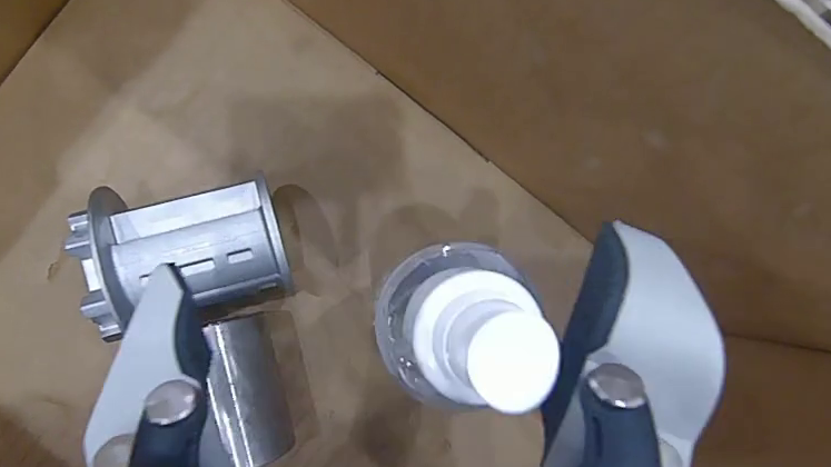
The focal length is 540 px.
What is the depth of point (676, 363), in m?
0.080
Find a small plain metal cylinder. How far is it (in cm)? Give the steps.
Pixel: (250, 394)
Edges: (229, 321), (264, 465)
Span in the image = sqrt((264 - 229)**2 + (465 - 321)**2) = 148 px
True span ~ 4.9 cm
Distance from the camera = focal length * true span / span in the image = 540 * 4.9 / 148 = 17.9 cm
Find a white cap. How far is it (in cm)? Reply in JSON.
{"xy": [488, 343], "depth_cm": 8.6}
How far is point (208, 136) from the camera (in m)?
0.216
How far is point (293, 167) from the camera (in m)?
0.217
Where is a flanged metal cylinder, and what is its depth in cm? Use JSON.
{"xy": [189, 249], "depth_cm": 17.0}
